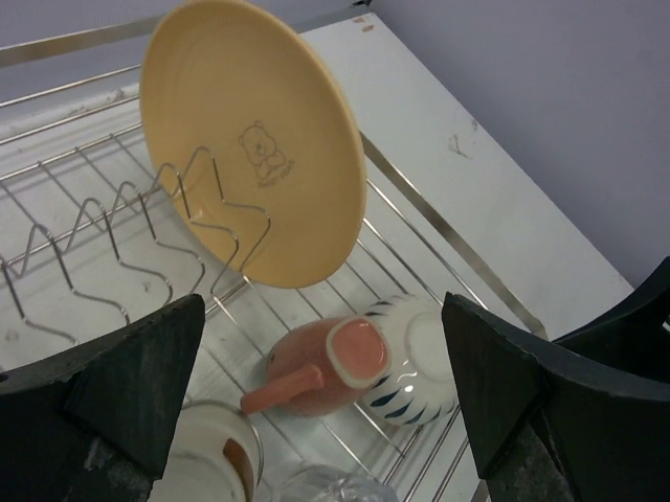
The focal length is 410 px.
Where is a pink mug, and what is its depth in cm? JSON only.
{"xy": [327, 361], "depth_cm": 24.3}
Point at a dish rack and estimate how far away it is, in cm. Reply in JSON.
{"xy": [98, 250], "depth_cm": 32.0}
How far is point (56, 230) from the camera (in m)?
0.31
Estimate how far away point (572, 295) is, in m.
0.56
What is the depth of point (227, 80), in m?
0.27
